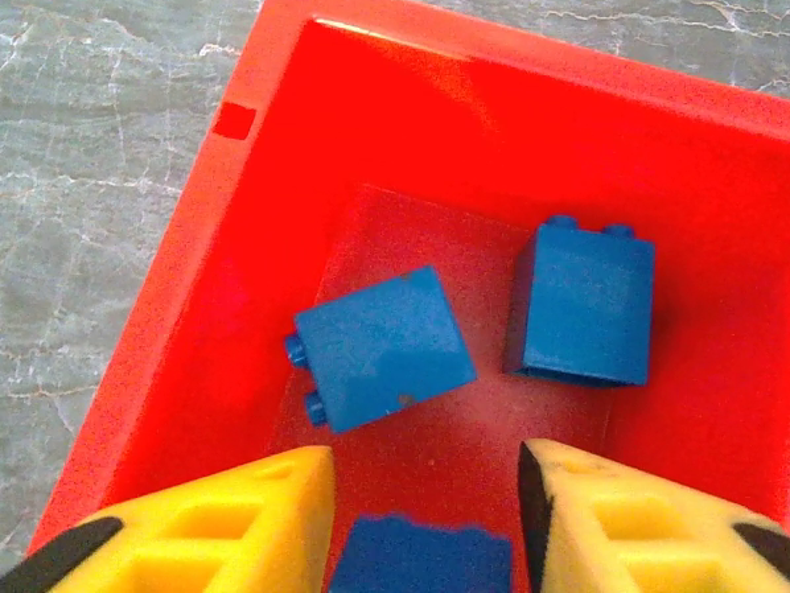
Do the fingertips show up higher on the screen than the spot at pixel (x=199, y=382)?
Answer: no
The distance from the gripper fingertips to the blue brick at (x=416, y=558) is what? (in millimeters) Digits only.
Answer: 14
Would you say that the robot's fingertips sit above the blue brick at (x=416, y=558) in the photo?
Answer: yes
